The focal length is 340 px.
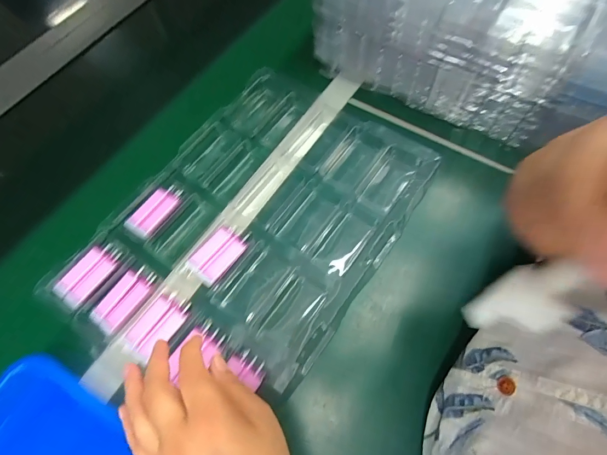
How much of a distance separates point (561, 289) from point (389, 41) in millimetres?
362

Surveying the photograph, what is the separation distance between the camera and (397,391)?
0.435m

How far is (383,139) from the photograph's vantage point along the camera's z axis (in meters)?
0.441

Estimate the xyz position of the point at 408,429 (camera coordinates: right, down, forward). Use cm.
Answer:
(12.9, 24.7, 41.3)

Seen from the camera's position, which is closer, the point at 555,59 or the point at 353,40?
the point at 555,59

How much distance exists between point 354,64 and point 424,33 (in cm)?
13.0

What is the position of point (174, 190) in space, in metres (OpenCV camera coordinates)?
(-0.162, -0.046, 0.425)

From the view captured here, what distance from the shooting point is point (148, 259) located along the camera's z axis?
1.278 ft

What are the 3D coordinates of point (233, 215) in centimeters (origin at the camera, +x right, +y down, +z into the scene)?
(-8.4, -1.5, 40.6)

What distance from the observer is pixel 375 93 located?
495mm

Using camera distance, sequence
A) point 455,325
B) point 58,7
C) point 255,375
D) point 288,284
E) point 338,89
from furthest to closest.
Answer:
1. point 58,7
2. point 338,89
3. point 455,325
4. point 288,284
5. point 255,375

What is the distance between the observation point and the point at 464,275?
428 mm

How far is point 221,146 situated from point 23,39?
1.594m

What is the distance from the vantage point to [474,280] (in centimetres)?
42.5

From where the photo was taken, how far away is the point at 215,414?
0.219 m

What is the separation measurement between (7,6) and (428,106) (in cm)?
176.2

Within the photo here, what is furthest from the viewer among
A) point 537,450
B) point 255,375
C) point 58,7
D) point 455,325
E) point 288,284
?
point 58,7

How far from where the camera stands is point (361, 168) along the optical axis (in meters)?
0.438

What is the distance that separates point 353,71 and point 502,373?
1.403 ft

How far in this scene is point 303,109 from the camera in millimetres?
508

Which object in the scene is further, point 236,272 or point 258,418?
point 236,272

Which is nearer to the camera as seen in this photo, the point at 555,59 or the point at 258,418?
the point at 258,418

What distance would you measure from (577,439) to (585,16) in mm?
387
